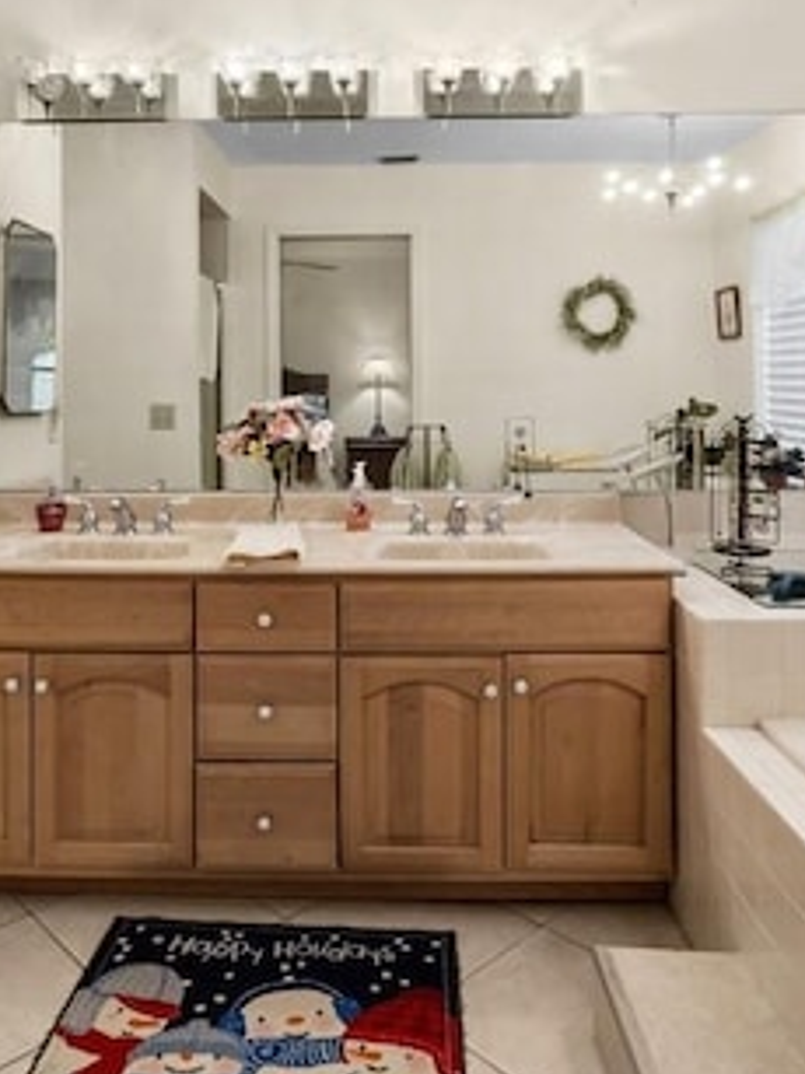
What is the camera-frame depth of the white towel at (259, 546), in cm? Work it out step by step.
Edge pixels: (224, 551), (304, 545)
True span parallel to the image plane ≈ 19.7 cm
Apparent span = sqrt((304 - 224)^2 + (551 - 545)^2) = 80 px
Focal length ≈ 1070 px
Depth = focal length * true span / apparent span = 1070 * 19.7 / 80 = 263.5 cm
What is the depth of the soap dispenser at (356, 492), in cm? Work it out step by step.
Edge pixels: (358, 461), (358, 532)
True span parallel to the image plane ≈ 20.1 cm
Apparent span = 532 - 461 = 71 px
Depth = focal length * true span / apparent span = 1070 * 20.1 / 71 = 302.9 cm
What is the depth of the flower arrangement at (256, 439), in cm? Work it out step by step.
Edge pixels: (213, 442), (335, 442)
True span parallel to the image plane ≈ 35.2 cm
Apparent span = 335 - 213 = 122 px
Depth = focal length * true span / apparent span = 1070 * 35.2 / 122 = 308.7 cm
